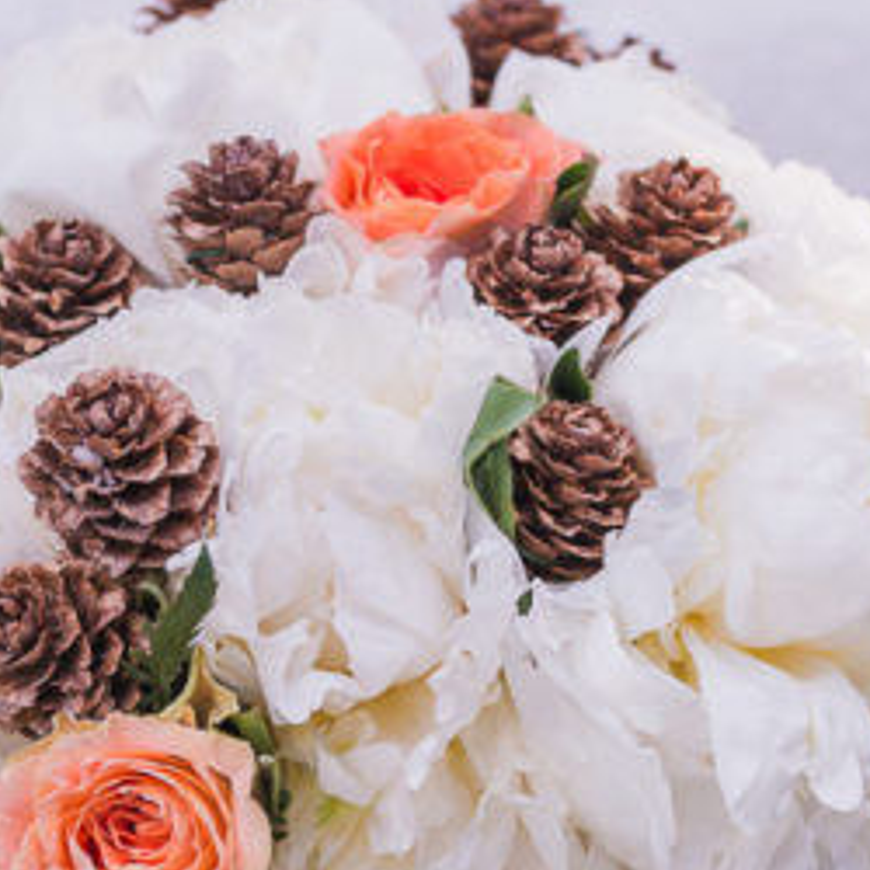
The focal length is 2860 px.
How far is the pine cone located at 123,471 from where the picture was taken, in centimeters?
45.9cm, roughly.
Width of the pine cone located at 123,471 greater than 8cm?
No.
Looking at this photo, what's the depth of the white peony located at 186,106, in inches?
20.1in.
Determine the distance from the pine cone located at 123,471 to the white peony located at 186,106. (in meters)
It comes to 0.089m.
